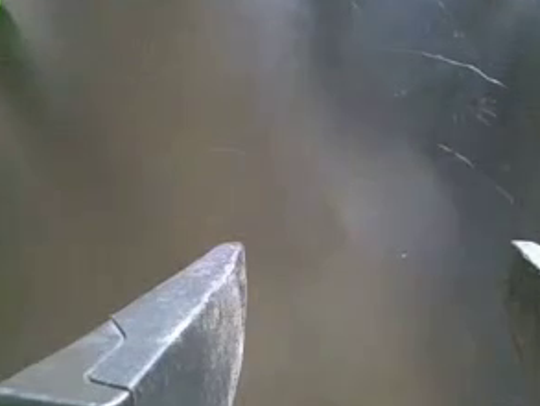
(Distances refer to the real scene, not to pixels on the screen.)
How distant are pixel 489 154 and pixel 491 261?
0.204 feet

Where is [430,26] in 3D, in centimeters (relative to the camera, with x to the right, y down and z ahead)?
(10.1, -11.1, 36.4)

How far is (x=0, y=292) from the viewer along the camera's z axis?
33.3cm

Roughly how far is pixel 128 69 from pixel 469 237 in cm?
25.1

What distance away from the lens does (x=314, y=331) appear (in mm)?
279

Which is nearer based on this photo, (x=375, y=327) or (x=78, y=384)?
(x=78, y=384)

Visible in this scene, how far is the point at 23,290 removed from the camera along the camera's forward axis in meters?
0.33

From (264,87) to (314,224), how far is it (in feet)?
0.34

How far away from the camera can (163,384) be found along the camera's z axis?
0.07 meters

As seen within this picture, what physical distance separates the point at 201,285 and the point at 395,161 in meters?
0.24

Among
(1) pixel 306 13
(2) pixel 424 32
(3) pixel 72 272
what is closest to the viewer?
(3) pixel 72 272

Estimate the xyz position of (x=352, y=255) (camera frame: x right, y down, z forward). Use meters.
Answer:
(0.041, 0.026, 0.293)

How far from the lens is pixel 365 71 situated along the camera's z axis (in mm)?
356

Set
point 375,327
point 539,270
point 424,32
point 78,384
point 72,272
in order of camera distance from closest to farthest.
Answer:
point 78,384 < point 539,270 < point 375,327 < point 72,272 < point 424,32

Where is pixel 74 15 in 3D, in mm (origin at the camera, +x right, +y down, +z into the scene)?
(-145, -140, 454)

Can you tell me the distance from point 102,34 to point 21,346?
227 mm

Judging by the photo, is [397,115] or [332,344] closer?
[332,344]

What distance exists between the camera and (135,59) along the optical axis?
1.346 feet

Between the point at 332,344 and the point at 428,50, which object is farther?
the point at 428,50

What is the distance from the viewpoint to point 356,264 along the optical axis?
0.29 meters

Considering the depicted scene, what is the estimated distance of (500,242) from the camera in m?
0.28

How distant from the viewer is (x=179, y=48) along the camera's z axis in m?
0.41

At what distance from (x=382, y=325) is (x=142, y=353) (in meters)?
0.22
